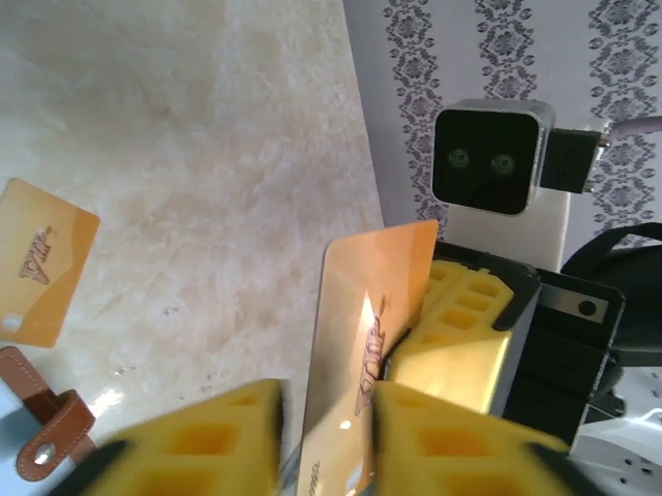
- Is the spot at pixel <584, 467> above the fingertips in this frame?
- No.
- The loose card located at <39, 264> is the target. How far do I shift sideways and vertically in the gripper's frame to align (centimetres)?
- The gripper should go 16.7 centimetres to the left and 3.7 centimetres down.
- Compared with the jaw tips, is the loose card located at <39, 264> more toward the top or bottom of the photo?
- The loose card located at <39, 264> is nearer the top of the photo than the jaw tips.
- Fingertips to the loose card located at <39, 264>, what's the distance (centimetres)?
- It measures 21.9 centimetres.
